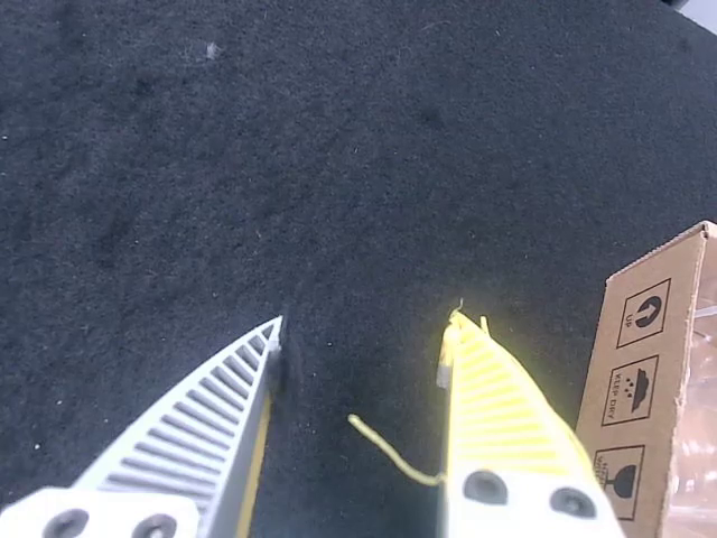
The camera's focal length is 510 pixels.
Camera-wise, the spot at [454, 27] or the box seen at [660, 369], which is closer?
The box seen at [660, 369].
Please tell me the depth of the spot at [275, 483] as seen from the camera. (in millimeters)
About 167 mm.
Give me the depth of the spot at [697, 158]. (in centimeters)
About 28.2 cm.
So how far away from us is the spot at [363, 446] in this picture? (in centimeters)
About 17.8 cm.
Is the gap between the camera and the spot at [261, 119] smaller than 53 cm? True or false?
True.
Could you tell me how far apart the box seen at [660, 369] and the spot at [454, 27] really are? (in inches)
About 8.0 in.
